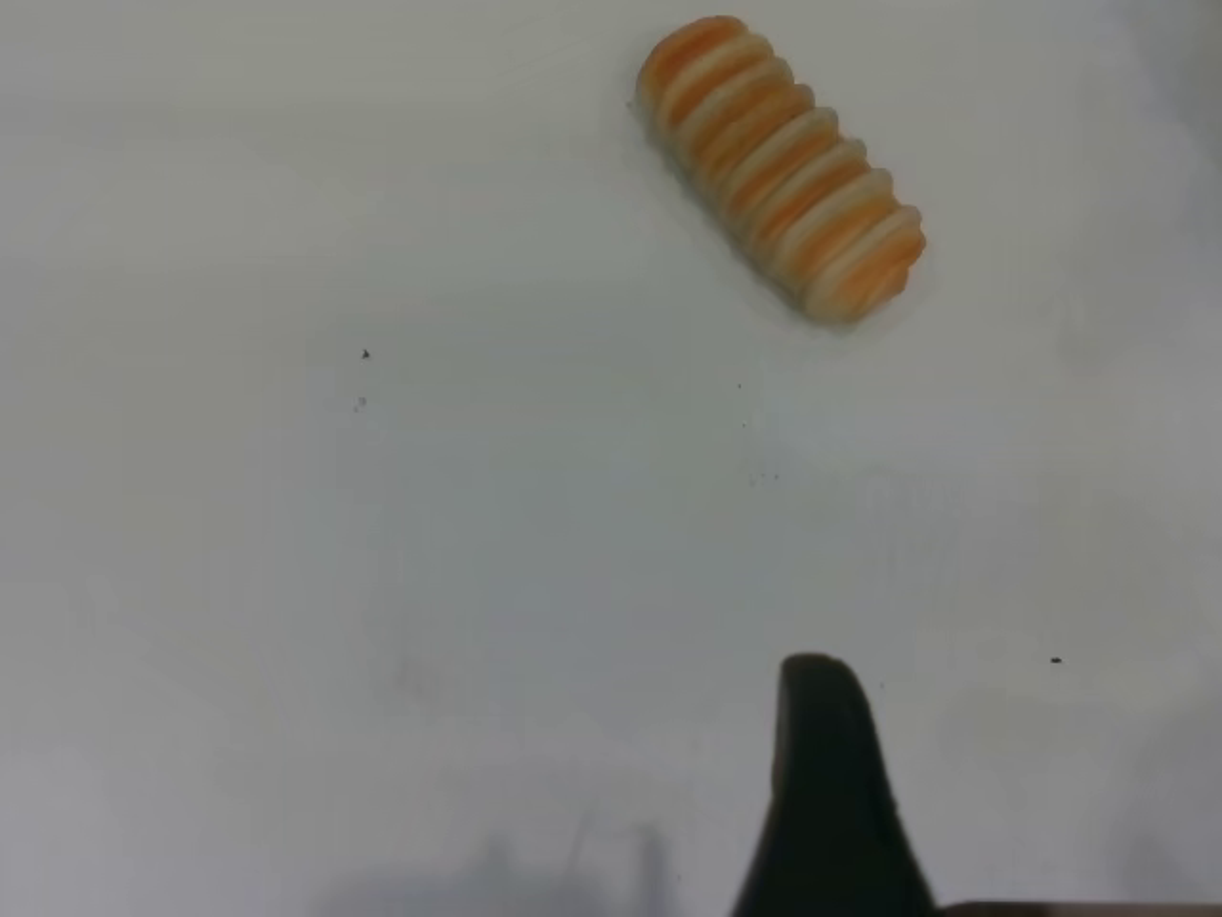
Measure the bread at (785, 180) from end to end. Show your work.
Physical span ≈ 14.6 cm
Edge pixels: (663, 39), (888, 298)
Apparent span = sqrt((888 - 663)^2 + (298 - 39)^2) = 343 px
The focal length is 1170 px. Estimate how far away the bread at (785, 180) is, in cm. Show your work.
Distance from the camera = focal length * physical span / apparent span = 1170 * 14.6 / 343 = 49.8 cm
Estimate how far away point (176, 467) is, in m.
0.46
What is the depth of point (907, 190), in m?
0.52
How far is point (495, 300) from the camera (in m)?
0.49
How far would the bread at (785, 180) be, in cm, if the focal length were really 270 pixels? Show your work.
Distance from the camera = focal length * physical span / apparent span = 270 * 14.6 / 343 = 11.5 cm
